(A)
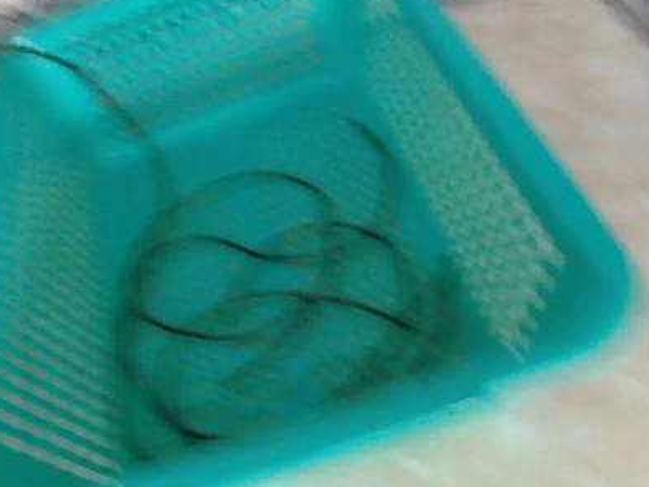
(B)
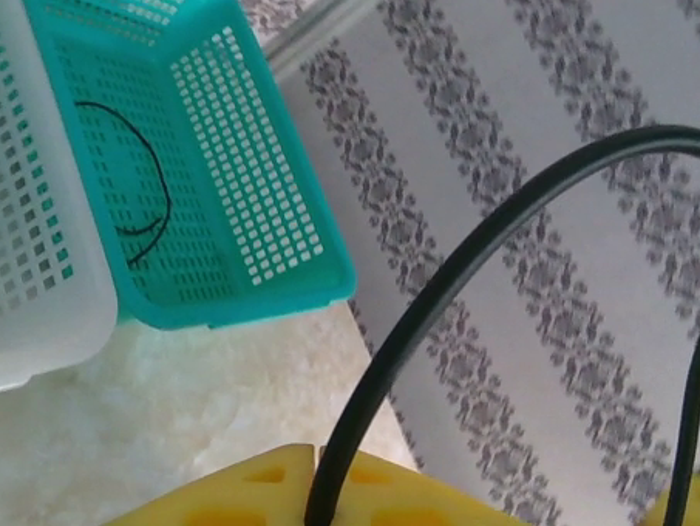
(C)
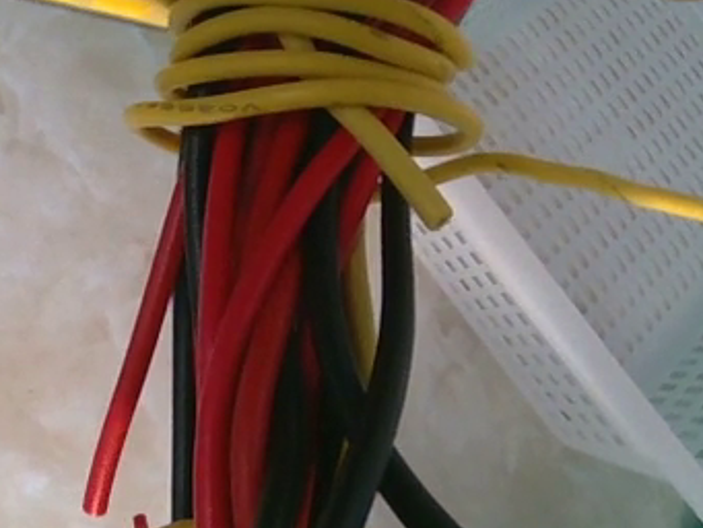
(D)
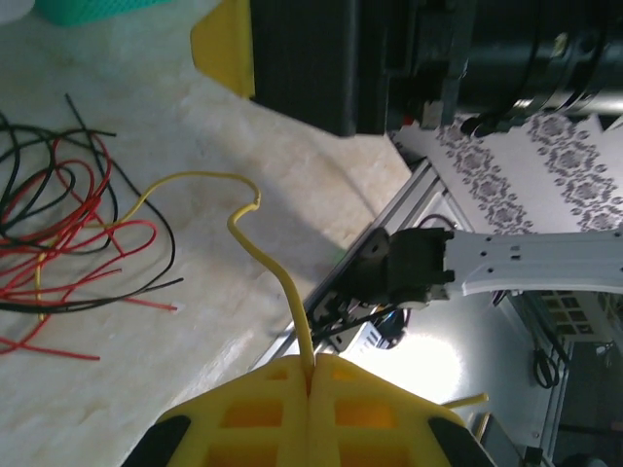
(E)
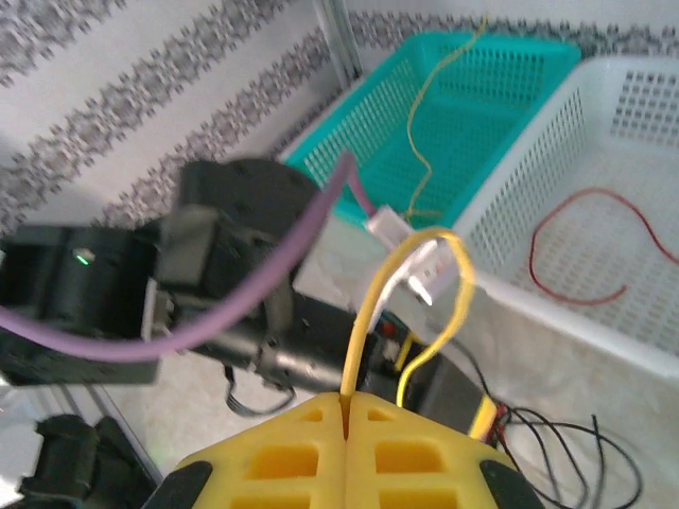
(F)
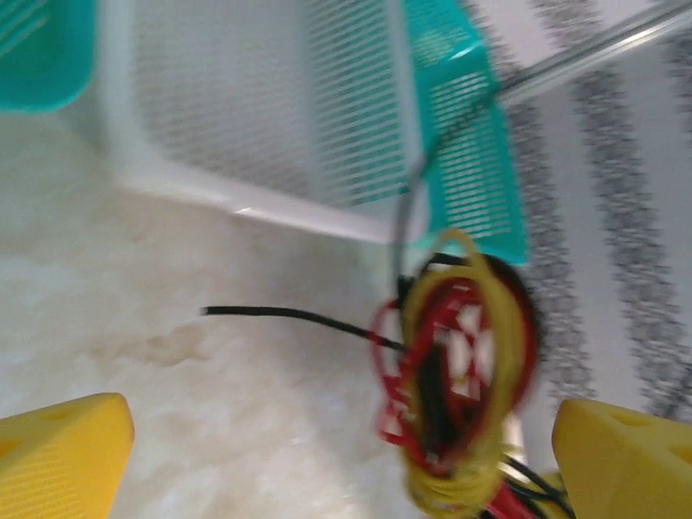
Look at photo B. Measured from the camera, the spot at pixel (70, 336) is 12 in away.
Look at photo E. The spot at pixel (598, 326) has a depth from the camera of 12 in.
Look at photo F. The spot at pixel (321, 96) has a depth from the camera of 17 in.
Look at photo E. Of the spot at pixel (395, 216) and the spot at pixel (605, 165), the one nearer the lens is the spot at pixel (395, 216).
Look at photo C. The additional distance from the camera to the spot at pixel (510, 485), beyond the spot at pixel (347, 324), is 12 in.
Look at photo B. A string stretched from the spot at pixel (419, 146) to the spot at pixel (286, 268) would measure 11 in.
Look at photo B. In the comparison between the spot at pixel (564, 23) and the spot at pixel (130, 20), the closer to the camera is the spot at pixel (130, 20).
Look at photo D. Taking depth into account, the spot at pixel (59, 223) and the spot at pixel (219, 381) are 8 in apart.
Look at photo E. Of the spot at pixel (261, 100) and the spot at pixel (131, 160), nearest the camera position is the spot at pixel (131, 160).
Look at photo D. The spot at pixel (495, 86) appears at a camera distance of 6 in.
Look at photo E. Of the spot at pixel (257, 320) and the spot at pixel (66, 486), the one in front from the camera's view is the spot at pixel (257, 320).
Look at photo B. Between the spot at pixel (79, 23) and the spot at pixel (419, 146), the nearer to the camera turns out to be the spot at pixel (79, 23).
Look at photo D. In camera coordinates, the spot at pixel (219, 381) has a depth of 15 in.
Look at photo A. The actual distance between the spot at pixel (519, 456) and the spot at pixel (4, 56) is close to 15 in.
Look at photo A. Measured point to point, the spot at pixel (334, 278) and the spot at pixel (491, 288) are 4 in apart.
